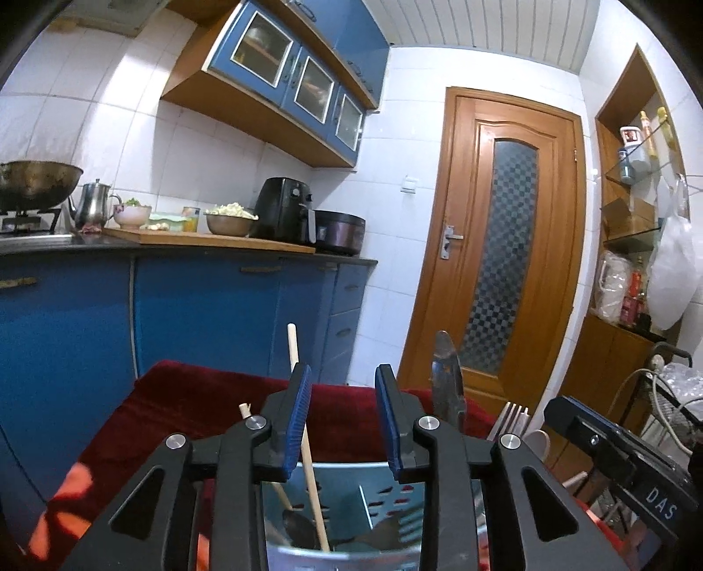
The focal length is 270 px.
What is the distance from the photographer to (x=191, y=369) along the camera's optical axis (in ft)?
1.274

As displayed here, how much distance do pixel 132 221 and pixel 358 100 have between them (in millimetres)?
1368

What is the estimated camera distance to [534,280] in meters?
1.147

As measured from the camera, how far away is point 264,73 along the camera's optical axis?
2.250 feet

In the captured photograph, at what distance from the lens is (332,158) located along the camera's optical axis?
1367 millimetres

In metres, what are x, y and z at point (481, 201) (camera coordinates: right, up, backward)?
(0.714, 0.516, -1.224)

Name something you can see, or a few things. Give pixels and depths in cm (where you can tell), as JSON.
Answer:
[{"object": "light blue utensil caddy", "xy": [374, 496], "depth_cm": 15.5}, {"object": "dark red cloth", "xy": [185, 404], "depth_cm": 29.7}, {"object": "wooden chopstick", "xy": [308, 464]}, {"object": "wooden door", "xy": [505, 246], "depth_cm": 120.4}]

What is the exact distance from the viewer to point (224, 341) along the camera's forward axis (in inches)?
26.16

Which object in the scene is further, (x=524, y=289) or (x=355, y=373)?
(x=355, y=373)

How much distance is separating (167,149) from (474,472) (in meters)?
1.172

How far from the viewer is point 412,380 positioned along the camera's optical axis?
147.4cm

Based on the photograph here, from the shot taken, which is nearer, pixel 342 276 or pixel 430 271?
pixel 342 276

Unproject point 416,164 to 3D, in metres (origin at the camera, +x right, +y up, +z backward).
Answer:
(0.396, 0.756, -1.342)

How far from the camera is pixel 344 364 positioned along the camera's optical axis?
1531 millimetres

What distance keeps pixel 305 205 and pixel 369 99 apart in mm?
838

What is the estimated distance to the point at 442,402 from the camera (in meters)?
0.163

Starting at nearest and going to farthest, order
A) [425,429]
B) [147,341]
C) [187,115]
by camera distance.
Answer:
1. [425,429]
2. [147,341]
3. [187,115]

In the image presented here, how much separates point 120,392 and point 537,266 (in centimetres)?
166.8
